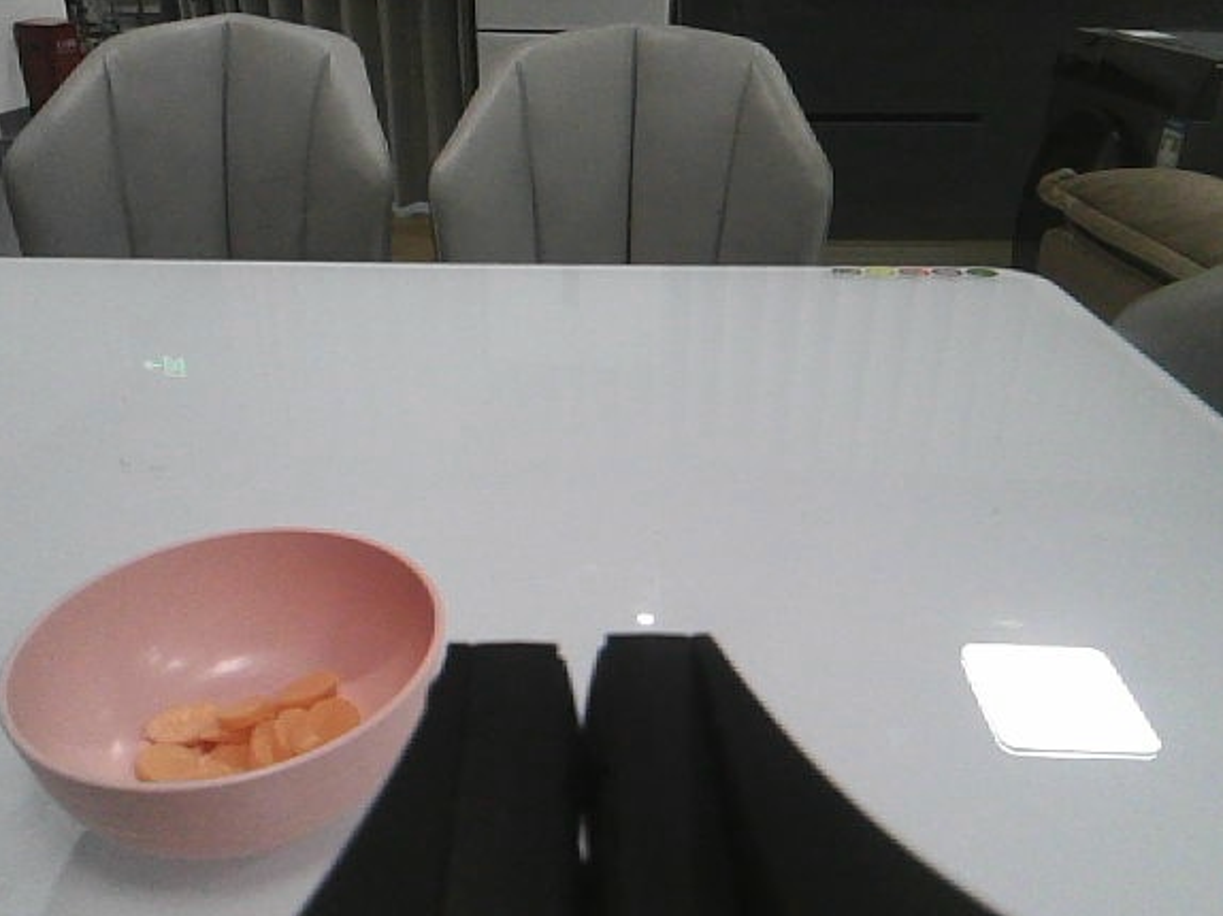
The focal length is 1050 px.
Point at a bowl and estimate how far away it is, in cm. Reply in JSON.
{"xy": [224, 616], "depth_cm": 38.8}
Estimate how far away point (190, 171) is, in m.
1.37
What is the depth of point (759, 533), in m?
0.51
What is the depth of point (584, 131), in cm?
130.5
